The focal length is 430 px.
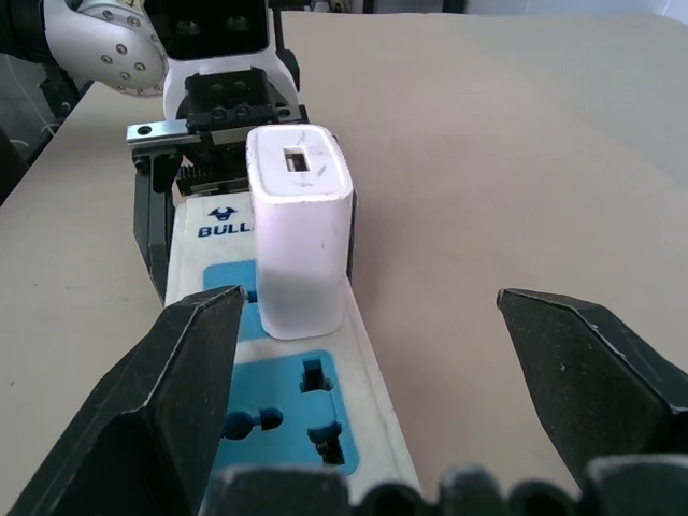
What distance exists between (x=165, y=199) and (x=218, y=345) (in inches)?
4.44

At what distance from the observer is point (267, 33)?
173 millimetres

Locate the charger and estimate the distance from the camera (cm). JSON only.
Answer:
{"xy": [302, 231], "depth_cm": 10.8}

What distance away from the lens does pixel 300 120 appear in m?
0.19

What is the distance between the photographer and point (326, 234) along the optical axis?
11.0cm

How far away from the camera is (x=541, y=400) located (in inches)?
3.28

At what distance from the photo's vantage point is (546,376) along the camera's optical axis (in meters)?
0.08

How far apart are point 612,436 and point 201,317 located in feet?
0.23

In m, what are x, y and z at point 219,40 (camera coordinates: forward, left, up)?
(0.169, 0.047, 0.087)

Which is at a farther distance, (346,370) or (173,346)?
(346,370)

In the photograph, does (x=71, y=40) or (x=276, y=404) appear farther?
(x=71, y=40)

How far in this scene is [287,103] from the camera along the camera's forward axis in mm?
205

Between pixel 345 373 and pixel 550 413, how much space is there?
0.06 m

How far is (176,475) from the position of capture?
6.2 centimetres

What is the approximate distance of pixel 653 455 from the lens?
60 mm

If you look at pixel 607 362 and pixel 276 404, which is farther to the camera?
pixel 276 404

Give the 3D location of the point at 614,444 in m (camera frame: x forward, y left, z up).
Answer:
(0.065, -0.043, -0.029)

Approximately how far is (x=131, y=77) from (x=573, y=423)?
288mm
